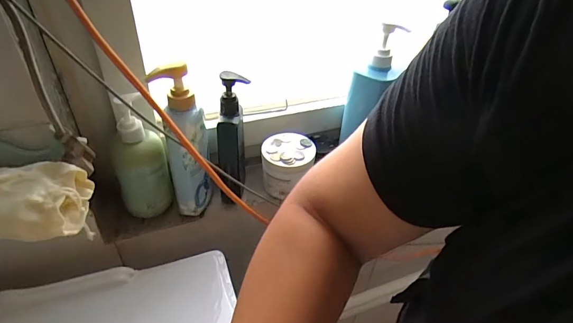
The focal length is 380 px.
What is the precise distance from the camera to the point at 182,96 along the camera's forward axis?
466 mm

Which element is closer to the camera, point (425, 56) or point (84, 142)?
point (425, 56)

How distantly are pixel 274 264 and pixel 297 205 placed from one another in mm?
51

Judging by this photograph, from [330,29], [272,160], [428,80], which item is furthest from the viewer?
[272,160]

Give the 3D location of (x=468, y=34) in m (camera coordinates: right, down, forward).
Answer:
(0.103, -0.071, 0.212)

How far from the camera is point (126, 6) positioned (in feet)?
1.448

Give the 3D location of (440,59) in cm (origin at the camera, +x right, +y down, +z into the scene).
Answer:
(9.2, -6.1, 22.6)

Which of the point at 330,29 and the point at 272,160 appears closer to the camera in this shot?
the point at 330,29

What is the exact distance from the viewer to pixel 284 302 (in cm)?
27.1

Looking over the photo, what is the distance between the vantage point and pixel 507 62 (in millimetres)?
212

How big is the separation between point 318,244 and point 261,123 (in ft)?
1.172

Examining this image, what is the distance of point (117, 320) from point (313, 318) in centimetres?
29.4

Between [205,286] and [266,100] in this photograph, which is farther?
[266,100]

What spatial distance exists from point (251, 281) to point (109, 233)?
1.051ft

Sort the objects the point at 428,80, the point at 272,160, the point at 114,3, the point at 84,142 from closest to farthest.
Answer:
the point at 428,80
the point at 84,142
the point at 114,3
the point at 272,160

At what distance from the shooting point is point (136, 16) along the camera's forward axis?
0.434 metres

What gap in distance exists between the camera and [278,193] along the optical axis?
0.600 m

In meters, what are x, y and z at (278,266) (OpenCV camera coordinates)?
(-0.006, 0.080, 0.288)

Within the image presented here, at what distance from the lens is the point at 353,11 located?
496 mm

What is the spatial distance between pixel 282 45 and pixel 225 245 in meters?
0.312

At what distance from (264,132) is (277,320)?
1.305 feet

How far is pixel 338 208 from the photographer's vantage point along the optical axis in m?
0.284

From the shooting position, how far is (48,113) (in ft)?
1.135
